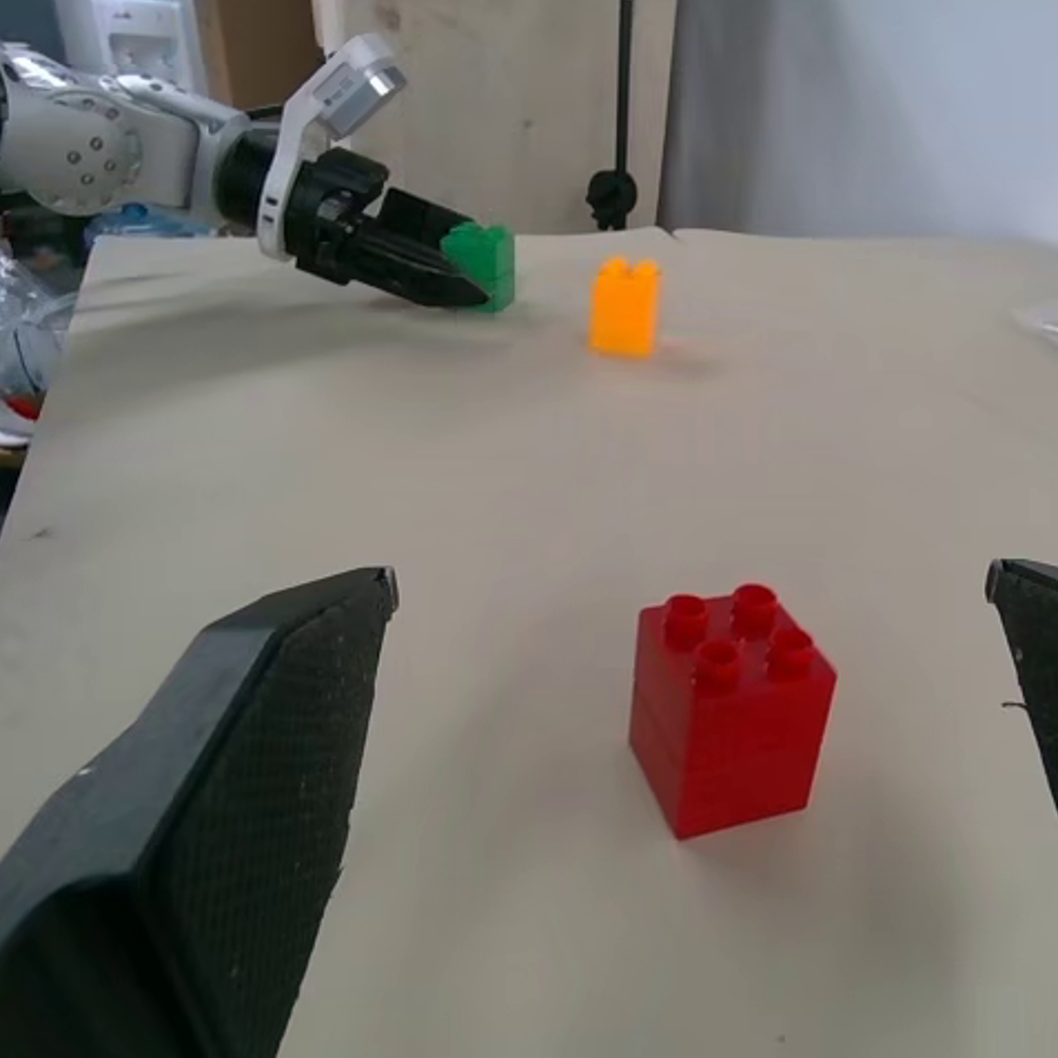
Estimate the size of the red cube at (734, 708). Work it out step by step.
Real size ≈ 5.0 cm
Endpoints: (705, 596), (763, 820)
Size in pixels = √((763 - 705)² + (820 - 596)²) = 231 px
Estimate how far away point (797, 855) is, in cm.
18.0
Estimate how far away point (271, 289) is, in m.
0.488
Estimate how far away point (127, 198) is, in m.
0.426
